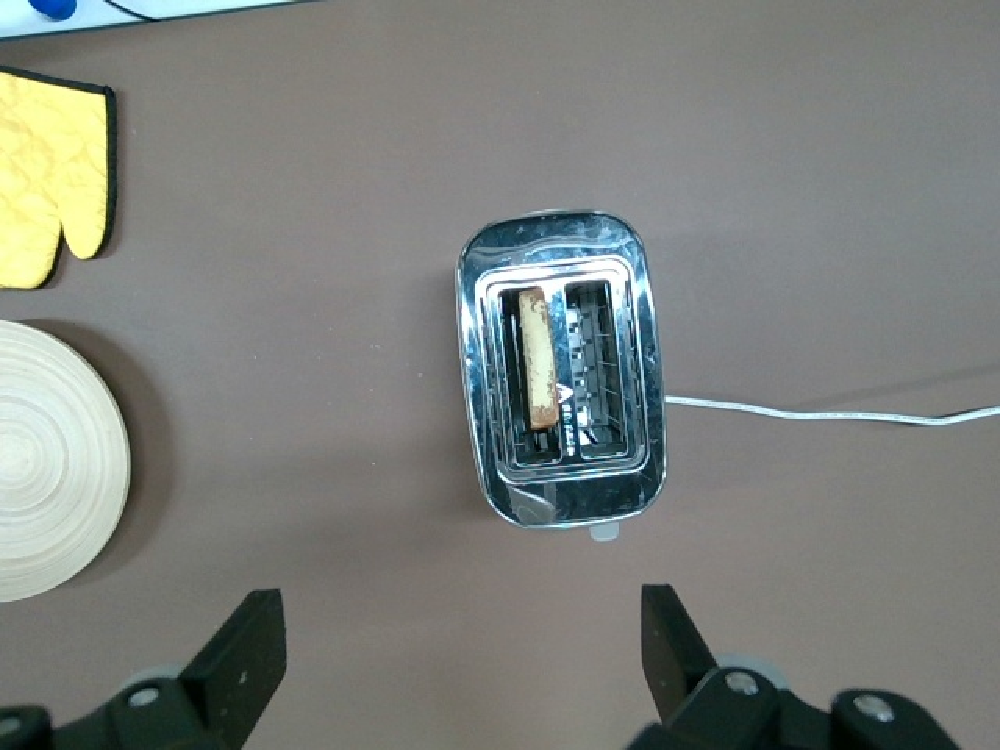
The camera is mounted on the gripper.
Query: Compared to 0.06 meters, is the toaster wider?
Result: Yes
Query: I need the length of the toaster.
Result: 0.249 meters
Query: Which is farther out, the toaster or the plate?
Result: The plate
